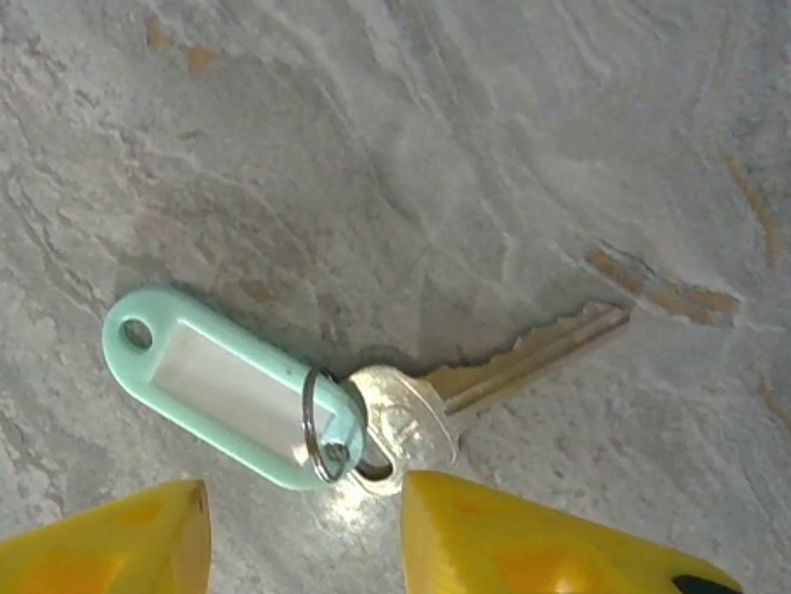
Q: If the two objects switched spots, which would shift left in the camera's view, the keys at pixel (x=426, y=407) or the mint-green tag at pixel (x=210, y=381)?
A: the keys
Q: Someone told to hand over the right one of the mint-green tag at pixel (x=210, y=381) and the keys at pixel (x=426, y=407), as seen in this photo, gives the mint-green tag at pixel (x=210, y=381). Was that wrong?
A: yes
